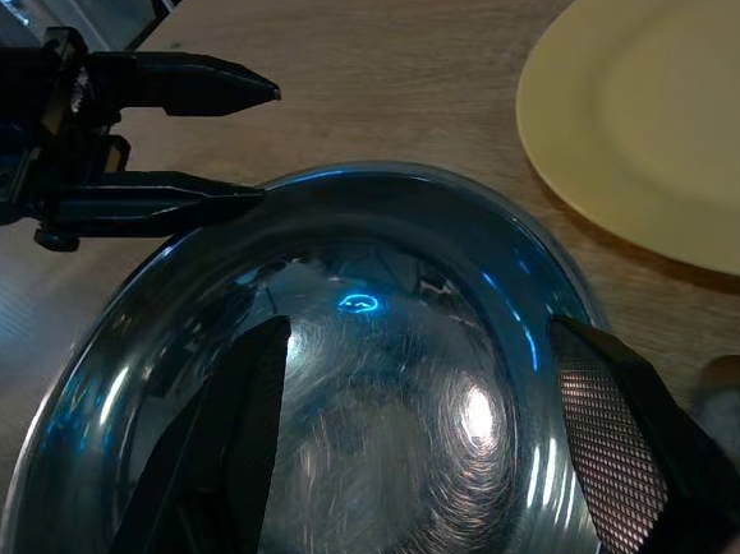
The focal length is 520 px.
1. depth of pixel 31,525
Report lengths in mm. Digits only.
160
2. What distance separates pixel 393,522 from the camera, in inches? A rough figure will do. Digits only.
6
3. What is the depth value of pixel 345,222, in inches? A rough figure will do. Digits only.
7
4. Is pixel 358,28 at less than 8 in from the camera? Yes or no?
no
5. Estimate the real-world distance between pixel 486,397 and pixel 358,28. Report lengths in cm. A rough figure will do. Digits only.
31
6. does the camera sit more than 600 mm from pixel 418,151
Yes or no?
no
